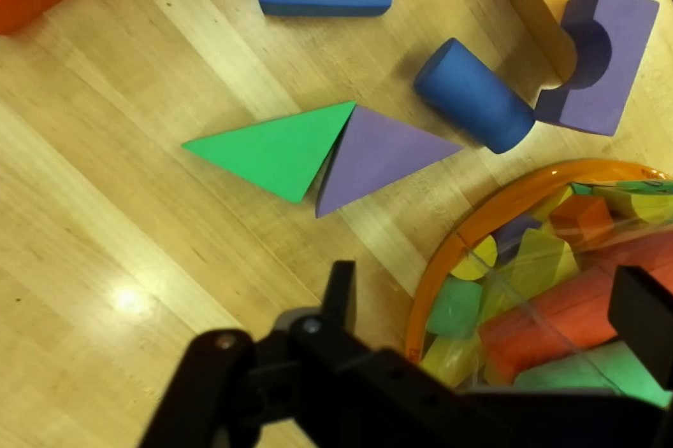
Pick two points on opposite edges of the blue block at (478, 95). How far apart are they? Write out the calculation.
Physical size: about 3.8 cm
Opposite edges: (454, 122), (496, 76)
Apparent size = sqrt((496 - 454)^2 + (122 - 76)^2) = 62 px
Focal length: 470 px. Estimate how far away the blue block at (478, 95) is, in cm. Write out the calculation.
Depth = focal length * physical size / apparent size = 470 * 3.8 / 62 = 28.8 cm
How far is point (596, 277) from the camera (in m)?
0.249
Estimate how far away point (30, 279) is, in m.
0.299
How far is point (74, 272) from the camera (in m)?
0.303
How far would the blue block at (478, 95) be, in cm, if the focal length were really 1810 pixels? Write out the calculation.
Depth = focal length * physical size / apparent size = 1810 * 3.8 / 62 = 110.9 cm
